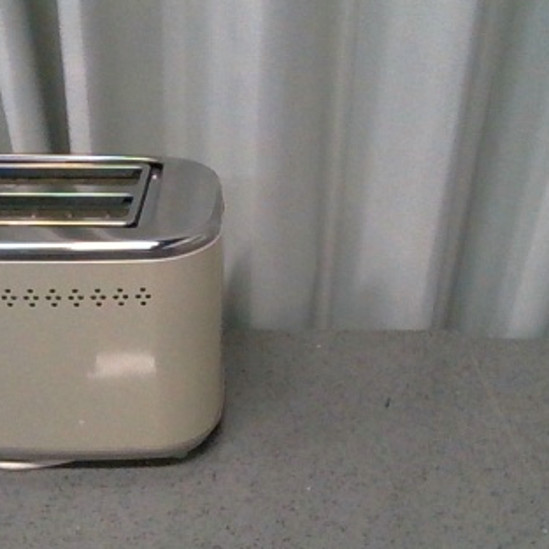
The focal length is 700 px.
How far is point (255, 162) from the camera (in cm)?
58.7
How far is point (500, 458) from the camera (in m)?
0.500
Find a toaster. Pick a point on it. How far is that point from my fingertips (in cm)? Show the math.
Where the fingertips would meet: at (260, 462), depth ≈ 10.0 cm
Toaster: at (32, 297), depth ≈ 41.4 cm
Forward = object depth - fingertip depth = 41.4 - 10.0 = 31.4 cm
Right of the fingertips ≈ -11.1 cm
Down from the fingertips ≈ -2.7 cm
Distance = √(forward² + right² + down²) = √(31.4² + (-11.1)² + (-2.7)²) = 33.4 cm
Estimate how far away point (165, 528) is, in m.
0.448
